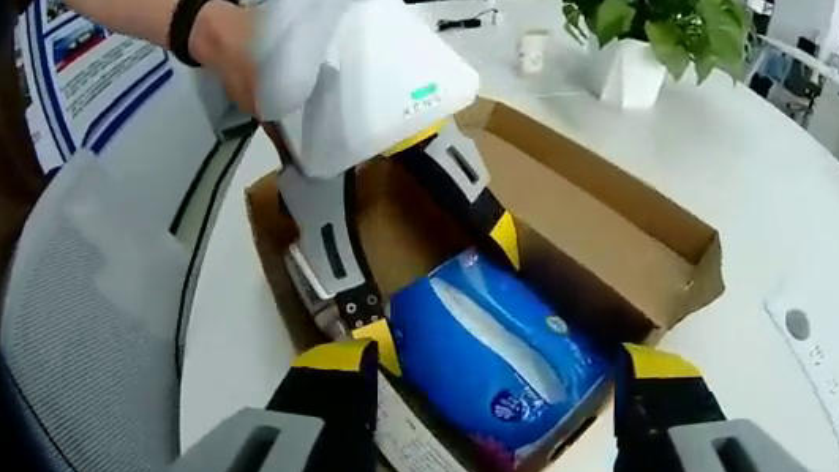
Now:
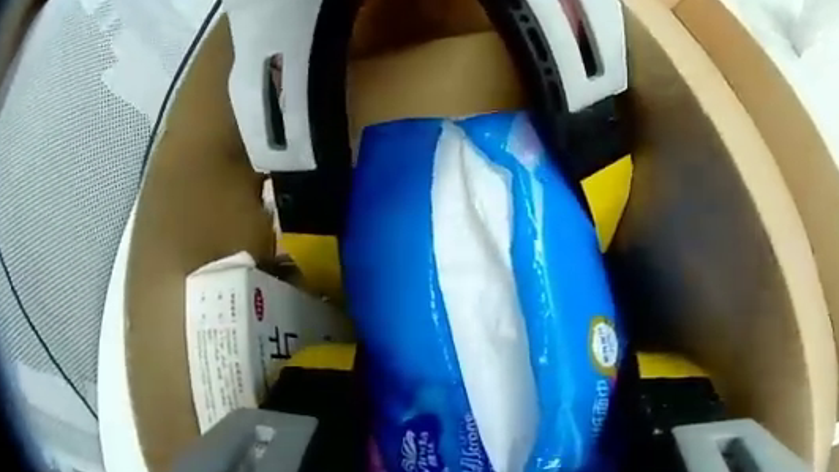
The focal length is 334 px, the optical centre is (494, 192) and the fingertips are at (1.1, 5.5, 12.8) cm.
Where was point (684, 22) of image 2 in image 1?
[495, 133]
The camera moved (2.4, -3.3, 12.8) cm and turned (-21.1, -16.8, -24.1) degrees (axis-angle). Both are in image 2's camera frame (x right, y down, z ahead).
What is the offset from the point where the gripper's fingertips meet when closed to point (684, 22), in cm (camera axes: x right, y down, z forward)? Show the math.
Match in image 1: (495, 133)
Lens distortion: too large to triangulate
Depth by eye ≈ 20.0 cm
Right of the camera ≈ 14.5 cm
Down from the camera ≈ -12.9 cm
From the fingertips = (right, down, depth) - fingertips = (14.5, -12.9, 20.0) - (1.1, 5.5, 12.8) = (13.4, -18.4, 7.2) cm
If I closed now, would that point be between the fingertips? no
